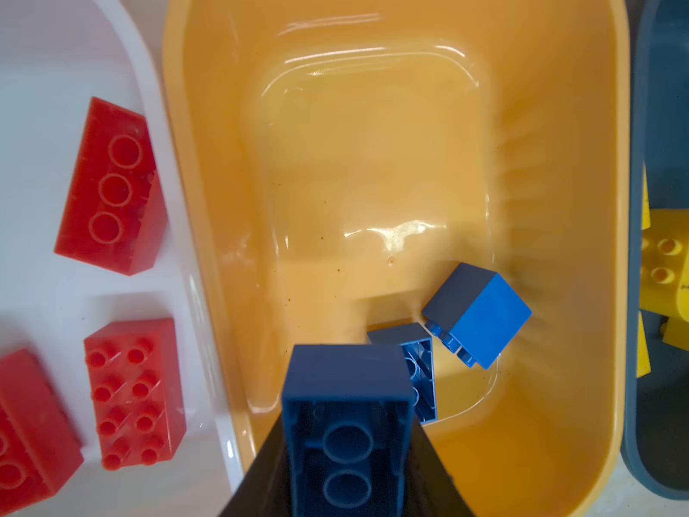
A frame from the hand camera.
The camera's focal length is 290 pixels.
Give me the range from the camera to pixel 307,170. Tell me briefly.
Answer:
The estimated depth of pixel 307,170 from the camera is 0.155 m.
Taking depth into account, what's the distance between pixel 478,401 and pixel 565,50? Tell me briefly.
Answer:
The segment joining pixel 478,401 and pixel 565,50 has a length of 0.185 m.
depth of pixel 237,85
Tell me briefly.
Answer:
Pixel 237,85 appears at a camera distance of 0.128 m.
